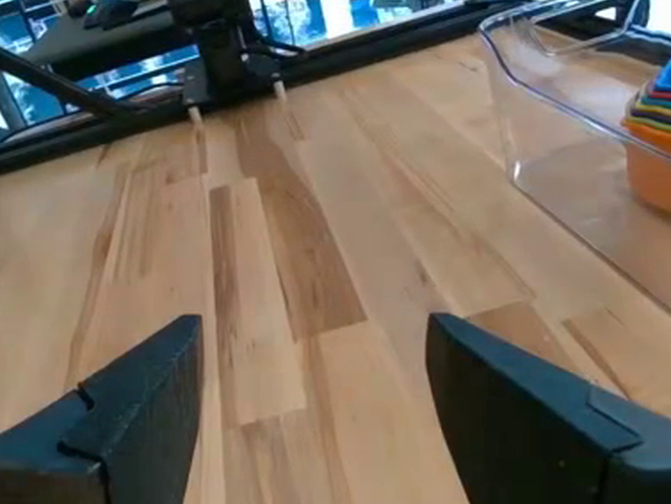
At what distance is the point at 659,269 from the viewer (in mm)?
319

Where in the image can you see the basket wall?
(575, 113)

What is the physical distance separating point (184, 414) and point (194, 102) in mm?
641

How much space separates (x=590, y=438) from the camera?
0.07 m

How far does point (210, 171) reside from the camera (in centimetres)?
54.7

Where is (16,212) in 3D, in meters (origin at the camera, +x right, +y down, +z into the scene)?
(-0.333, -0.041, 0.567)

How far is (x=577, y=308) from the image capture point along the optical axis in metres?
0.31

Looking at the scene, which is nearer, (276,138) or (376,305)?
(376,305)

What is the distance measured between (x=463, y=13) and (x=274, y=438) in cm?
65.9

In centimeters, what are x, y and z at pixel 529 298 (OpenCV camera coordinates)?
(10.1, 2.4, 32.0)

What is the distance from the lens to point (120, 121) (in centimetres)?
68.7

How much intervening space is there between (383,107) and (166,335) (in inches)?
20.64

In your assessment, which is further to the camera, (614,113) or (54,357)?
(614,113)

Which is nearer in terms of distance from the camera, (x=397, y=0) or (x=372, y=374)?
(x=372, y=374)

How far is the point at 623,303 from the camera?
0.30m

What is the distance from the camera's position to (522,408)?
7.7cm

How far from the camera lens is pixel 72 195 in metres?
0.58

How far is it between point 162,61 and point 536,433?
1080mm
